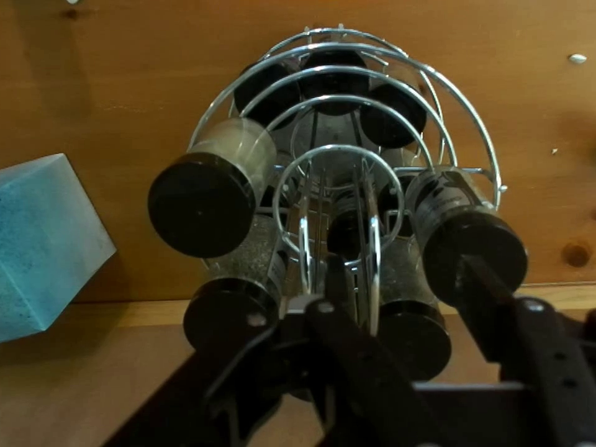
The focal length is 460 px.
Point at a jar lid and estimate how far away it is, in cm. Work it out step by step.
Pixel: (201, 197)
Edge pixels: (169, 166), (236, 246)
Size in the image = √((236 − 169)² + (246 − 166)²) = 104 px
Real size ≈ 4.2 cm
Depth = focal length × real size ÷ size in the image = 460 × 4.2 ÷ 104 = 18.6 cm
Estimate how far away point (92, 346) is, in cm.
41.1
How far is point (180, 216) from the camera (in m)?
0.189
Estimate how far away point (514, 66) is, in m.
0.371
